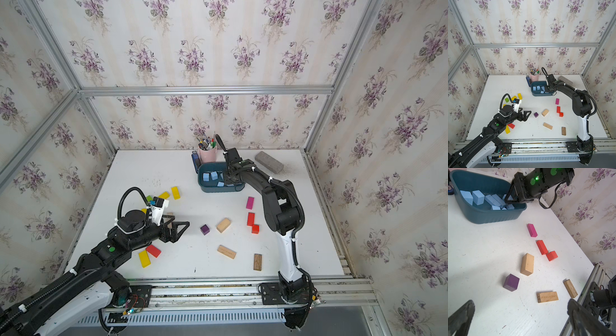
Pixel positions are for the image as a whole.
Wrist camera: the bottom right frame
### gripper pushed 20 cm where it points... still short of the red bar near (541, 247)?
yes

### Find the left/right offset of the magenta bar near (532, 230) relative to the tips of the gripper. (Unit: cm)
4.6 cm to the right

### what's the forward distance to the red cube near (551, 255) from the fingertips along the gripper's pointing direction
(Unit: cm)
approximately 27.0 cm

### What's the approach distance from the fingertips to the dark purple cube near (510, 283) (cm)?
approximately 11.5 cm

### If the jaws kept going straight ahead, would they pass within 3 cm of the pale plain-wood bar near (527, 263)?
no

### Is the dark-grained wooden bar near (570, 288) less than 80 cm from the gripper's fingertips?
yes

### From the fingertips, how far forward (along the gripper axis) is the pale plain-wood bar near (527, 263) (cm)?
approximately 18.1 cm

